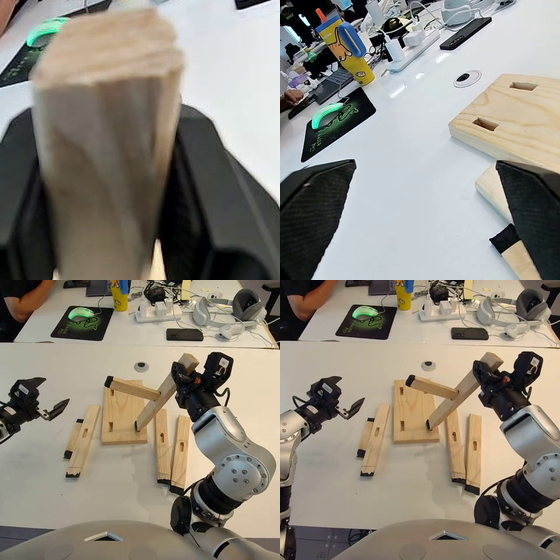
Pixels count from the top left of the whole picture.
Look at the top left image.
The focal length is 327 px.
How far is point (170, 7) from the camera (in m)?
0.612
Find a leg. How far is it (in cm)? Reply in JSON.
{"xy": [106, 136], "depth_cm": 6.0}
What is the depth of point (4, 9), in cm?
100.6
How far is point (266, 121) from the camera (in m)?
0.320
